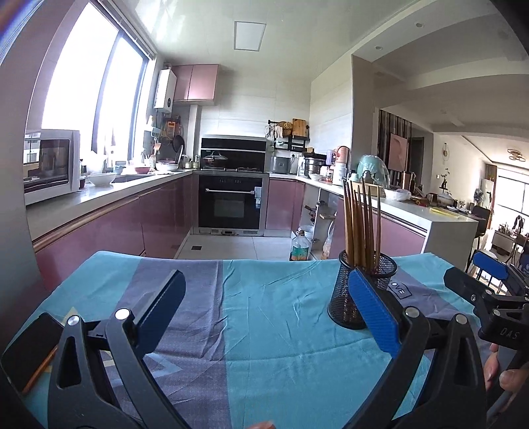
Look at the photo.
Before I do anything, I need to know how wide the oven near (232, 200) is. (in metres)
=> roughly 0.77 meters
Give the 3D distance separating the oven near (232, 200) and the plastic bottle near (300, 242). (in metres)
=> Somewhere around 0.92 meters.
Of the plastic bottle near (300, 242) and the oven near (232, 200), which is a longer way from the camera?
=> The oven, it's more distant.
